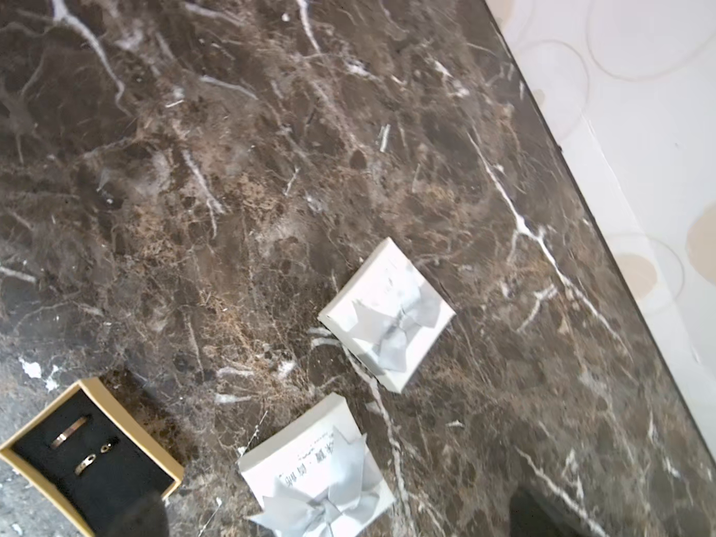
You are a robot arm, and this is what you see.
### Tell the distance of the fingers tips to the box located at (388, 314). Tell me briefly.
About 15.6 cm straight-line.

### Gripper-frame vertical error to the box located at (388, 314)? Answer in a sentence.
Shift 2.2 cm down.

